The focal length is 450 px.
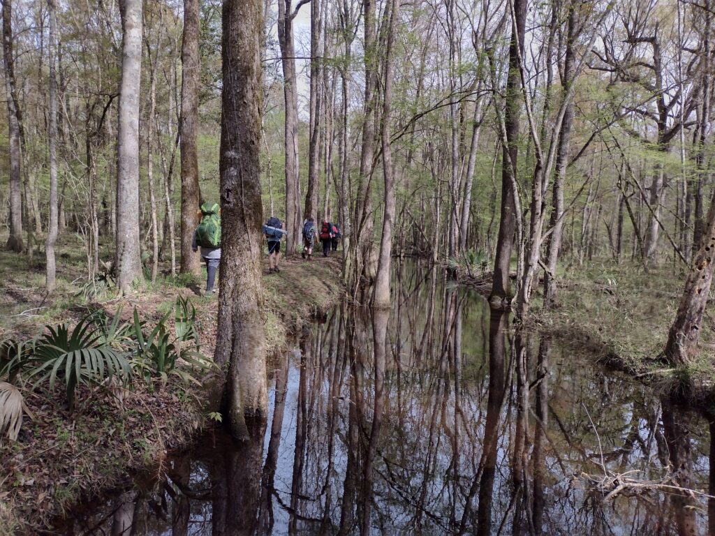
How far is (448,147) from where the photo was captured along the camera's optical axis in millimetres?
24500

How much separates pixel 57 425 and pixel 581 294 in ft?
37.4

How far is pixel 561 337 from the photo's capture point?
1005cm

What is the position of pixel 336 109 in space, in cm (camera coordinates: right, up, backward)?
(-115, 888, -2516)

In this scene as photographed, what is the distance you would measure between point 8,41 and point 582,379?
1707 cm

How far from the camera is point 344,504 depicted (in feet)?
13.2

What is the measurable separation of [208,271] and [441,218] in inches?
983

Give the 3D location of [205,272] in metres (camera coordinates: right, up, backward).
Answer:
(-3.44, -0.10, -10.19)

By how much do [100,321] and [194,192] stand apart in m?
4.96

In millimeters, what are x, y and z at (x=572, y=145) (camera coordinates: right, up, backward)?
(10673, 6092, -22359)

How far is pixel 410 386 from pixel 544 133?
8.80 metres

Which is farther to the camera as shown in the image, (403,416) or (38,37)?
(38,37)

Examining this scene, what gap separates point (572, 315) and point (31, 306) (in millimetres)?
10898

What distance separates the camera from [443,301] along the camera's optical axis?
15453mm

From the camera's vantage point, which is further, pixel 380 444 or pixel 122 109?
pixel 122 109

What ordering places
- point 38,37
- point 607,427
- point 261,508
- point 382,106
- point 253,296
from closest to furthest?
point 261,508
point 253,296
point 607,427
point 382,106
point 38,37

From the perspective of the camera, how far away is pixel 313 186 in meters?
17.8

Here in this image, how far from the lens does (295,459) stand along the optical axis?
15.4 ft

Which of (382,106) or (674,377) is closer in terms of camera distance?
(674,377)

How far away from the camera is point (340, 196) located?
1583 cm

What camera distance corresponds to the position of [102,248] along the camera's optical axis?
18188 mm

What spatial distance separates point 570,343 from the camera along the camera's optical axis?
965cm

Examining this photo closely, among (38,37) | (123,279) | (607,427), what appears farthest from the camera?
(38,37)
